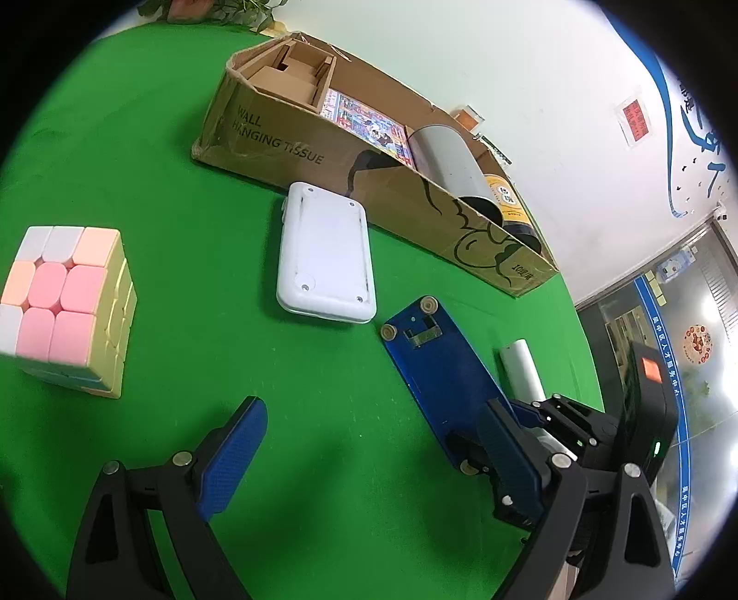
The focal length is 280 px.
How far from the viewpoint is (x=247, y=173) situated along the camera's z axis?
180 mm

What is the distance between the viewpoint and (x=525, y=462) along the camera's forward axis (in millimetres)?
69

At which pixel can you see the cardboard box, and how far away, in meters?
(369,170), 0.189 meters

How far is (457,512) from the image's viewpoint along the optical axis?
171 millimetres

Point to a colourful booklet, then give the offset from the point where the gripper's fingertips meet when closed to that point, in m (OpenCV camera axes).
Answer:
(365,119), offset (-0.011, -0.265, 0.136)

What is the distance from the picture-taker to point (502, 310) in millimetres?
331

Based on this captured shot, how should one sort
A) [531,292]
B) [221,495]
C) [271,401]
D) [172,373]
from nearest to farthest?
[221,495]
[172,373]
[271,401]
[531,292]

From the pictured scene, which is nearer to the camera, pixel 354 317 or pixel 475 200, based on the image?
pixel 354 317

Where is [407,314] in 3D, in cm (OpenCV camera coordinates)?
(2.2, -0.4, 19.2)

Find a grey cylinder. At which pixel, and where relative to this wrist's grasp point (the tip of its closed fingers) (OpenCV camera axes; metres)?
(447, 157), offset (0.077, -0.207, 0.127)

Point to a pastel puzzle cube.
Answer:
(64, 304)

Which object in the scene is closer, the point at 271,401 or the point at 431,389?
the point at 271,401

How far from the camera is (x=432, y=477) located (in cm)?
17.3

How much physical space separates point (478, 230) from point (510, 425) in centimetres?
21.0

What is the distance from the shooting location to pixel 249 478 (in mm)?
114

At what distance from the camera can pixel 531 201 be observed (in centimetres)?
114.2

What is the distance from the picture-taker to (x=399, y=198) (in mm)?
214

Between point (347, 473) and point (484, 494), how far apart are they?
0.13 metres

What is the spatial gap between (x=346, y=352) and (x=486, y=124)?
1075mm

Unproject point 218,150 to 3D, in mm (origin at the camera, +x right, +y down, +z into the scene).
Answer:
(-115, -125, 159)

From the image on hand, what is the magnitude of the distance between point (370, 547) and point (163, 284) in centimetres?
19.1
